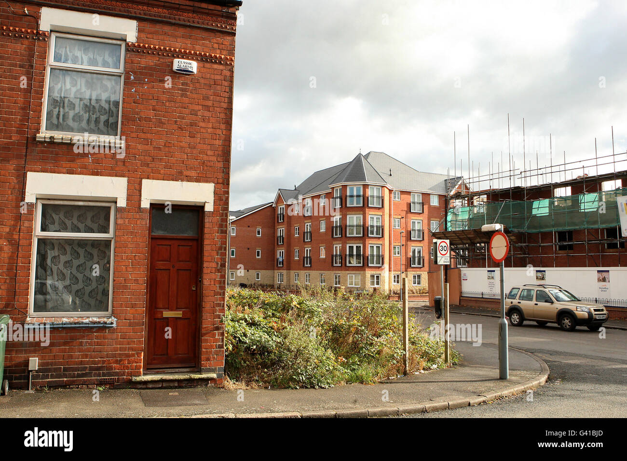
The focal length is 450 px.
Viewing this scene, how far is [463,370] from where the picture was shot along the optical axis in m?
9.66

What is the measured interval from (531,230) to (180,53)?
28.2 m

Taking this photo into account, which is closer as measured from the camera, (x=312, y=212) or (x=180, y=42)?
(x=180, y=42)

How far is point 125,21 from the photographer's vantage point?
7.68 meters

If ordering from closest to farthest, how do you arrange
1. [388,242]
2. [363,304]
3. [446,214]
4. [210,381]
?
[210,381], [363,304], [446,214], [388,242]

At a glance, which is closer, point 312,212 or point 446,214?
point 446,214

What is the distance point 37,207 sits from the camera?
284 inches

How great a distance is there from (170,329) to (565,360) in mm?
9808

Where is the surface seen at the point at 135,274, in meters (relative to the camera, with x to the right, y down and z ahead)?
(-2.91, 0.72, 7.37)

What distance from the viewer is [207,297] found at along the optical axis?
761 cm

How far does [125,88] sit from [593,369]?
1144cm

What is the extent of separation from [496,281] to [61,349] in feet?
91.6

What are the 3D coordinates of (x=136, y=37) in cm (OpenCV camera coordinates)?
(-303, -331, 771)

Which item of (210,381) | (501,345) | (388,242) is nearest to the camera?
(210,381)

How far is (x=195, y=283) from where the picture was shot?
779 centimetres

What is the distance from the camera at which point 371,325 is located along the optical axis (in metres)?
10.0

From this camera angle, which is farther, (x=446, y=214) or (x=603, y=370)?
(x=446, y=214)

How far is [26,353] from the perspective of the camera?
686 cm

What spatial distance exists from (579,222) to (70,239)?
1123 inches

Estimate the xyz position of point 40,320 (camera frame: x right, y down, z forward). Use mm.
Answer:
(-4230, 1393, 6973)

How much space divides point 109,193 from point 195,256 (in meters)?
1.73

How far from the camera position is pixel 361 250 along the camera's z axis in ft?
159

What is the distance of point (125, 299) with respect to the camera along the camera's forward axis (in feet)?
23.9
